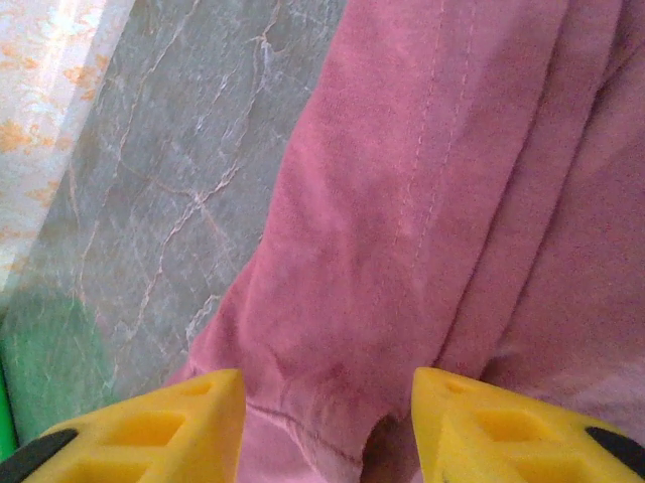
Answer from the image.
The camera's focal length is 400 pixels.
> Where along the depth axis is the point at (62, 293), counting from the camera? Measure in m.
~0.299 meters
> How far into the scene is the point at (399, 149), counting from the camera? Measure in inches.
~3.8 inches
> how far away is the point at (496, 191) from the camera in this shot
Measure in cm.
~8.3 centimeters
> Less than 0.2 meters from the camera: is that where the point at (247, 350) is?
yes
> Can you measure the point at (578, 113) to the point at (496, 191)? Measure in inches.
~0.8 inches
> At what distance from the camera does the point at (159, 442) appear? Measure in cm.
~7.3 centimeters
